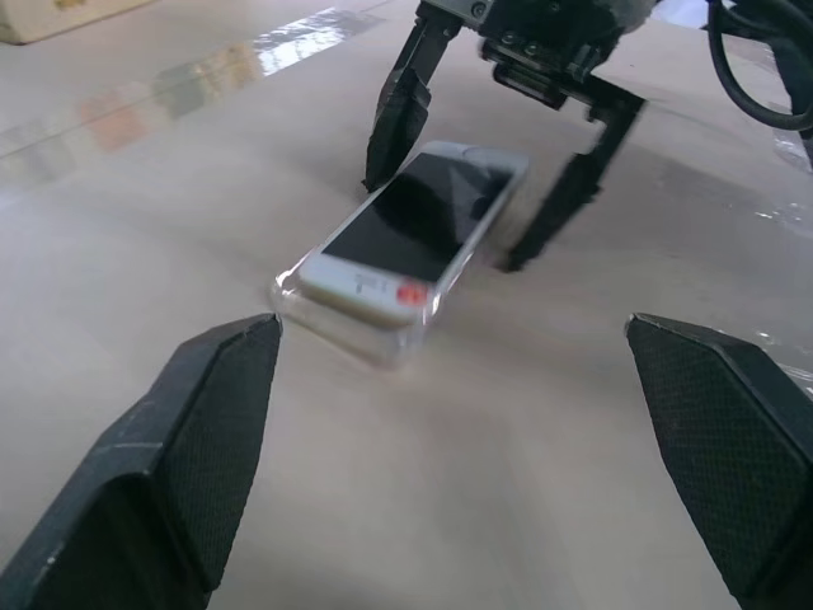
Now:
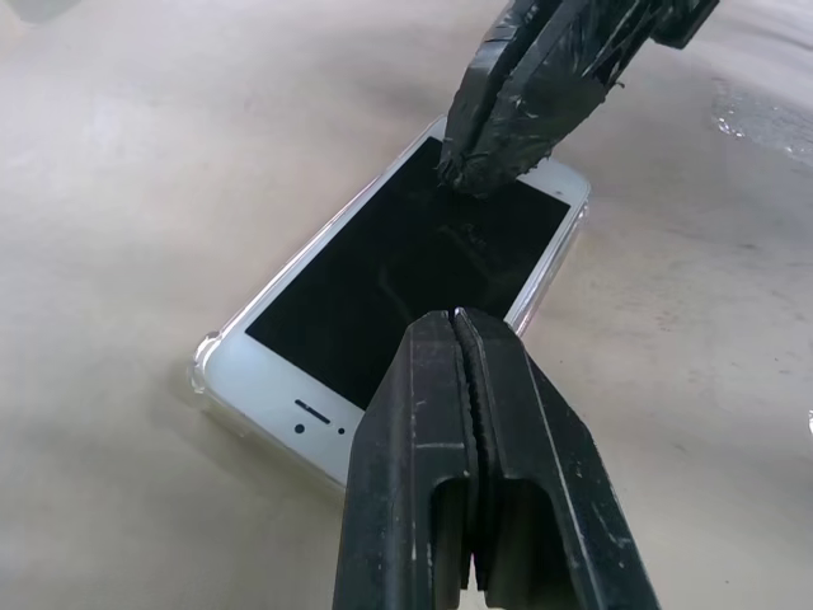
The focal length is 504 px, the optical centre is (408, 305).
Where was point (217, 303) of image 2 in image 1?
[276, 251]
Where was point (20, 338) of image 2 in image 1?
[162, 259]
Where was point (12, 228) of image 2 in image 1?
[160, 207]
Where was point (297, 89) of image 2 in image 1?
[339, 146]
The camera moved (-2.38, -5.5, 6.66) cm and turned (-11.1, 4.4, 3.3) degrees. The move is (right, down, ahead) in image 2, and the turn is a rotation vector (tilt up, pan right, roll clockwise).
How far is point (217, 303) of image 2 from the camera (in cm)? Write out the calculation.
Match in image 1: (276, 251)
Lens distortion: small
With the camera's turn undone = (276, 251) rotated by (11.1, -4.4, -3.3) degrees = (221, 156)
Shift in y = 156 - 303 = -147 px
Pixels from centre = 156 - 305 = -149 px
Depth = (focal length * move down - pixels from centre * move ahead) / shift = (504 * (-5.5) - (-149) * 6.66) / (-147) = (-2772 - (-992.34)) / (-147) = -1779.66 / (-147) = 12.1 cm
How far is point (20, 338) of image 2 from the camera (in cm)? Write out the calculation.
Match in image 1: (162, 259)
Lens distortion: too large to triangulate
Depth ≈ 11.0 cm
